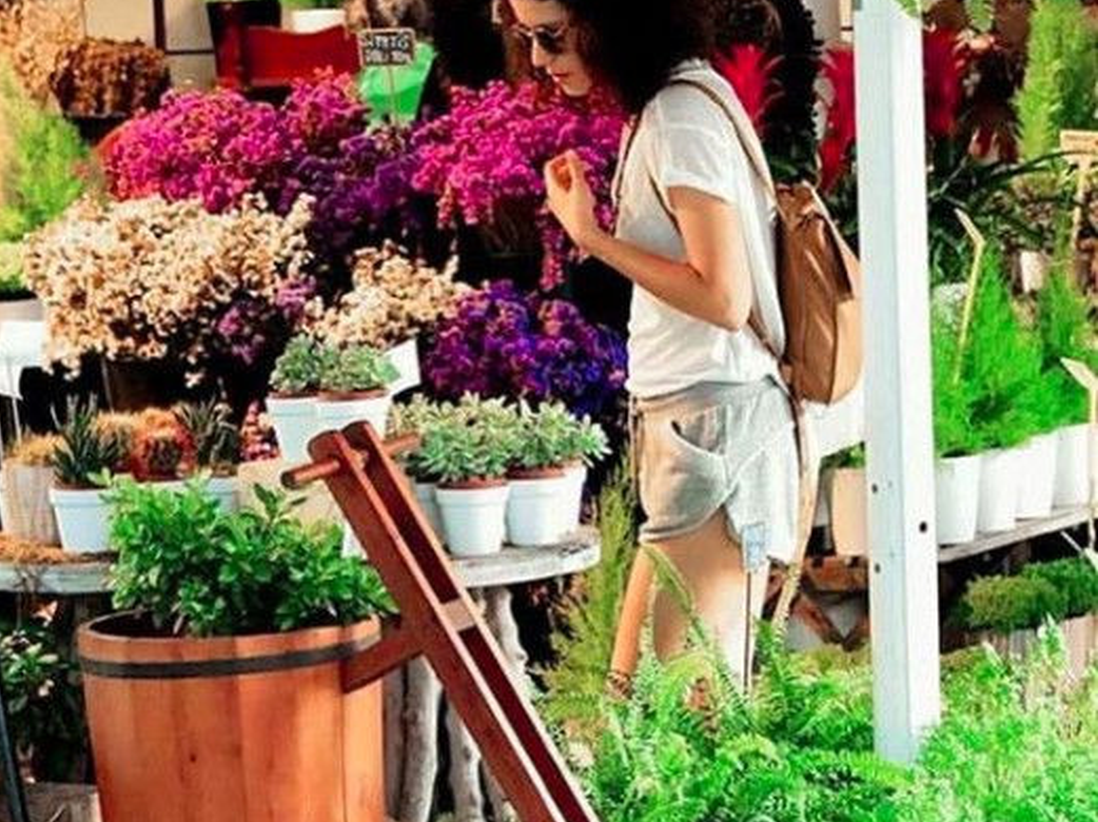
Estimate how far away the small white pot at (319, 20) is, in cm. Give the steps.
Opposite edges: (286, 22), (344, 19)
Actual size: about 15.5 cm
Size in pixels = sqrt((344 - 286)^2 + (22 - 19)^2) = 58 px
Focal length: about 5410 px
Distance = focal length * actual size / size in pixels = 5410 * 15.5 / 58 = 1445.8 cm
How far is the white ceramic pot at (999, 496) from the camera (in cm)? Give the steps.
Opposite edges: (1000, 450), (998, 533)
Actual size: about 17.7 cm
Size in pixels = sqrt((1000 - 998)^2 + (533 - 450)^2) = 83 px
Distance = focal length * actual size / size in pixels = 5410 * 17.7 / 83 = 1153.7 cm
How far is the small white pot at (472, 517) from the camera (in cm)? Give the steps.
Opposite edges: (472, 487), (472, 558)
Actual size: about 10.9 cm
Size in pixels = 558 - 487 = 71 px
Distance = focal length * actual size / size in pixels = 5410 * 10.9 / 71 = 830.5 cm
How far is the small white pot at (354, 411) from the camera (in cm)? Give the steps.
Opposite edges: (317, 408), (390, 415)
Actual size: about 11.5 cm
Size in pixels = sqrt((390 - 317)^2 + (415 - 408)^2) = 73 px
Distance = focal length * actual size / size in pixels = 5410 * 11.5 / 73 = 852.3 cm
